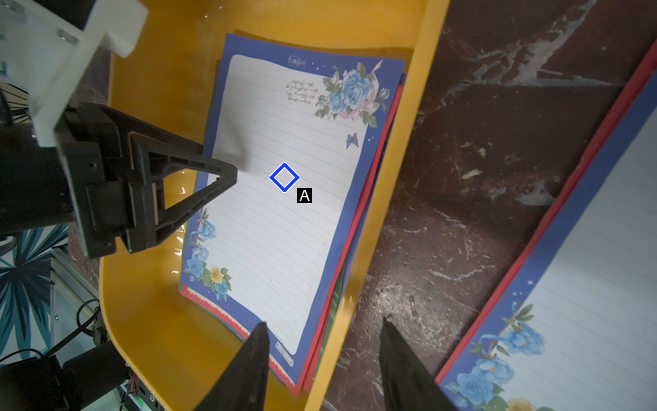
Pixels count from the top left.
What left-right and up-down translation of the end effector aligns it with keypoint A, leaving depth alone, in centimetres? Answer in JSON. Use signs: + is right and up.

{"right_cm": -3.5, "up_cm": 1.7}

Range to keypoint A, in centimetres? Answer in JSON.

{"result_cm": 19.8}

